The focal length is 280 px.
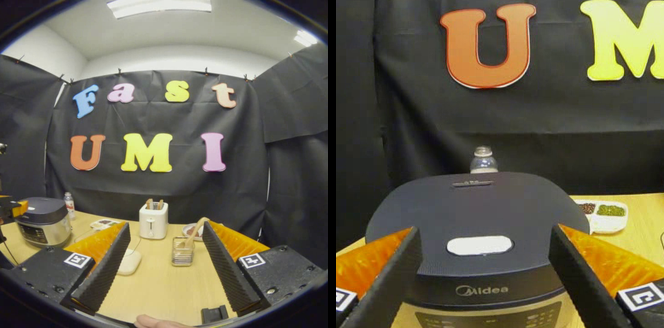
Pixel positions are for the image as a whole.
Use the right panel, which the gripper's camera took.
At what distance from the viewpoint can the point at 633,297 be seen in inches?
3.00

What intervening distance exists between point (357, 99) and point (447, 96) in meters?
0.312

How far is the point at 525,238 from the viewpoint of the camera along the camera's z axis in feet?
0.705

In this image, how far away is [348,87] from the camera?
0.757m

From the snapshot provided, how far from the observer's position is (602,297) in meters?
0.086

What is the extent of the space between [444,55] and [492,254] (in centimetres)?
79.2

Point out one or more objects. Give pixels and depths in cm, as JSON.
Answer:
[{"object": "pale button", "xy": [478, 245], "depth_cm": 20.7}]

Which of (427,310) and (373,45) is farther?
(373,45)

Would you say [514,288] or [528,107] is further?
[528,107]

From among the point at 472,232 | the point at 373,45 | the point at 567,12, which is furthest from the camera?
the point at 373,45

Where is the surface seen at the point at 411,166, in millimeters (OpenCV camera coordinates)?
(-317, 17, 950)

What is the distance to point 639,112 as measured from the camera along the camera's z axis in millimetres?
738

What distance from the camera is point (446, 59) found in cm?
80.9

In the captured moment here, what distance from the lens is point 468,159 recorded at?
0.883 meters

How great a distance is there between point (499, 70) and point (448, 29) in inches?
9.51

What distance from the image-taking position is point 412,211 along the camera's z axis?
268mm

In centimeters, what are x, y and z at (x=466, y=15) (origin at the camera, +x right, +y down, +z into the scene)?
(-10.8, -54.3, 75.4)

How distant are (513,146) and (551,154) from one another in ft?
0.404
